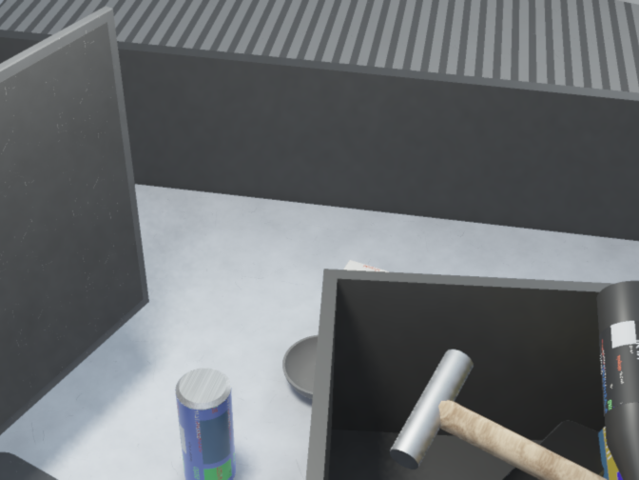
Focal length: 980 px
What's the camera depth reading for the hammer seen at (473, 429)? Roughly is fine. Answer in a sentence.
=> The distance from the camera to the hammer seen at (473, 429) is 818 millimeters.
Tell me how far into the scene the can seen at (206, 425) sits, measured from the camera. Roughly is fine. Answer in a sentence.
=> Along the camera's viewing axis, the can seen at (206, 425) is 933 millimeters out.
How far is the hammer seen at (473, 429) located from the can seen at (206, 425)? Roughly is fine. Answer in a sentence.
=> The 3D distance between the hammer seen at (473, 429) and the can seen at (206, 425) comes to 262 millimeters.
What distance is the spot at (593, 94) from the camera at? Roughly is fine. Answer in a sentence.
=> The spot at (593, 94) lies at roughly 1215 millimeters from the camera.
